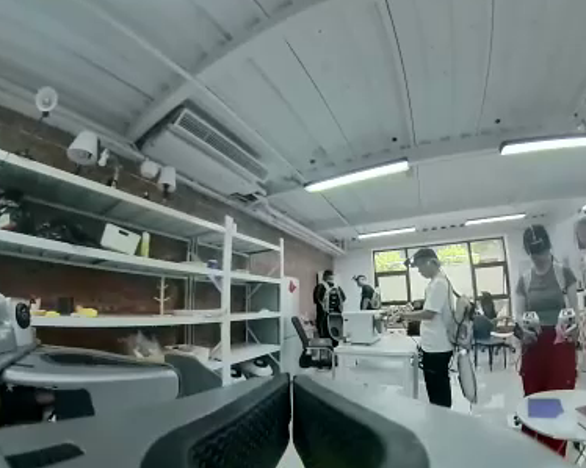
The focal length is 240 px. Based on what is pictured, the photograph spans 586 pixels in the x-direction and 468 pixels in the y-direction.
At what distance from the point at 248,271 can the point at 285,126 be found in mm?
2094

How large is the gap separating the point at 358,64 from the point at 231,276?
7.497 feet

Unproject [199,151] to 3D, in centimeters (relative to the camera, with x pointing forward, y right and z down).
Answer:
(231.6, -96.0, -87.2)

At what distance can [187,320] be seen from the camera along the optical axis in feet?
5.931

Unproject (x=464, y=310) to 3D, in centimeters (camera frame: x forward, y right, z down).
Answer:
(151.9, 131.9, 56.5)

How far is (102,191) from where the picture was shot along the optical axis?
4.575 feet

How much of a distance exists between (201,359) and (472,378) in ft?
7.670

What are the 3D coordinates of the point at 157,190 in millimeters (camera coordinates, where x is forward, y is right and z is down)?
(2510, -1559, -528)

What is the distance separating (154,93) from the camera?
1893 millimetres

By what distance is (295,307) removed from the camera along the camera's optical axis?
134.79 inches

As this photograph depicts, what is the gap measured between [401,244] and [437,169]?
3.182m

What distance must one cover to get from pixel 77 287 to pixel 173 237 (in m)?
1.148

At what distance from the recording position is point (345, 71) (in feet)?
5.945

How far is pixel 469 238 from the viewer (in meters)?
5.215

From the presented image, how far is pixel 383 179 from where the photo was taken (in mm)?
3537

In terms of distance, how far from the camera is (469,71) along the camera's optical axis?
5.257 feet

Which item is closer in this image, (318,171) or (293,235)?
(318,171)

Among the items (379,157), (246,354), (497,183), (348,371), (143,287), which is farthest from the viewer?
(497,183)

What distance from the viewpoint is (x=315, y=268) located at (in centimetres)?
580.5

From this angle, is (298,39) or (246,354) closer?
(298,39)

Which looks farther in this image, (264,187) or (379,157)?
(264,187)

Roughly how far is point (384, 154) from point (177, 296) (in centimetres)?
308.6

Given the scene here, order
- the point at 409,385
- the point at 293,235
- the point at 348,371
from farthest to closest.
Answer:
the point at 293,235, the point at 348,371, the point at 409,385
